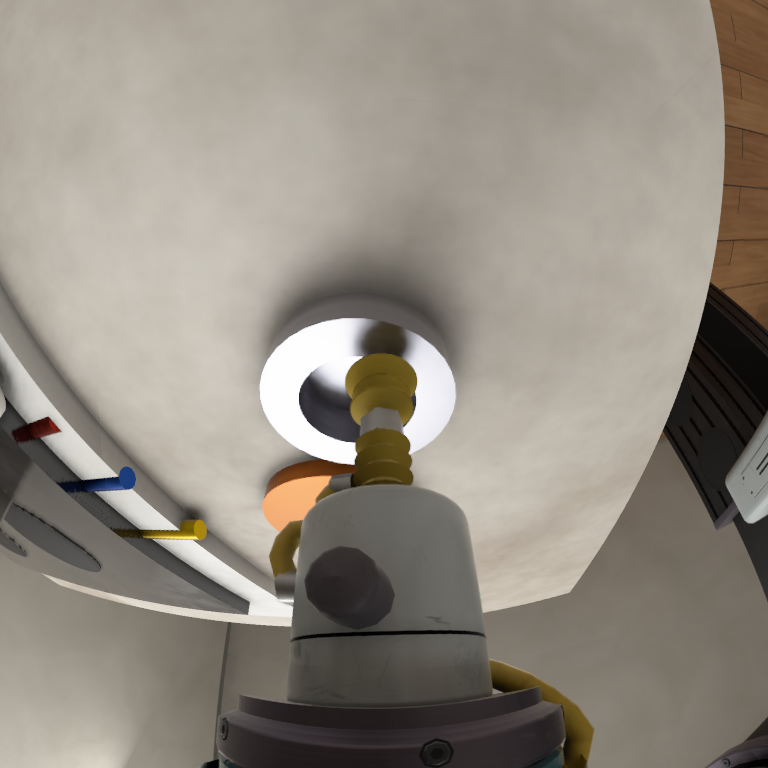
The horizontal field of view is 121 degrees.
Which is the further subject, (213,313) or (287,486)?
(287,486)

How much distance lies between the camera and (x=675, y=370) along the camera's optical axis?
0.539 feet

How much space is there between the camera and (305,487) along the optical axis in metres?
0.20

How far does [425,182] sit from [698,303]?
15.4cm

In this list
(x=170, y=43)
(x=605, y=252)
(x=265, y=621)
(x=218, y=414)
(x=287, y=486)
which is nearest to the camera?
(x=170, y=43)

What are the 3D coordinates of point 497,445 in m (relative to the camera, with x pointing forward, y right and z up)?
(0.197, 0.064, -0.035)

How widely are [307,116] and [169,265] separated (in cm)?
7.8

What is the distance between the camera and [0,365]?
12.6 centimetres

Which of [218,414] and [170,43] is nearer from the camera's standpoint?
[170,43]

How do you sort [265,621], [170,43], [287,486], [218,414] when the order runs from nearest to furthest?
[170,43], [218,414], [287,486], [265,621]

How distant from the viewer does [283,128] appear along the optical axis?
9.4 cm

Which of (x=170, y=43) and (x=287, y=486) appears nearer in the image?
(x=170, y=43)

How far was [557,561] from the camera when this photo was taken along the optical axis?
34.0cm

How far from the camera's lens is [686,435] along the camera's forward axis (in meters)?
0.54

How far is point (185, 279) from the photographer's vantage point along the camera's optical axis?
0.418 feet

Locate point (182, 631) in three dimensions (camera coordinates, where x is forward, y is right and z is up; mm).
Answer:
(1149, -876, -1076)

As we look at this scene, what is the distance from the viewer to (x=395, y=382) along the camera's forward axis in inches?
4.48

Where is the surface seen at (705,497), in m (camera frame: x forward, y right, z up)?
(0.468, 0.603, -0.213)

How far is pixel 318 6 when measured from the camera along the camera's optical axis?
0.219ft

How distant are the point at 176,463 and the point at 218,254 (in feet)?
0.49

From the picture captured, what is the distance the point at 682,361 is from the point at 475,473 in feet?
0.48

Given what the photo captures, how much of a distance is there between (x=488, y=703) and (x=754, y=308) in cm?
219.4

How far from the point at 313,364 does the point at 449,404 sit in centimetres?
5.7
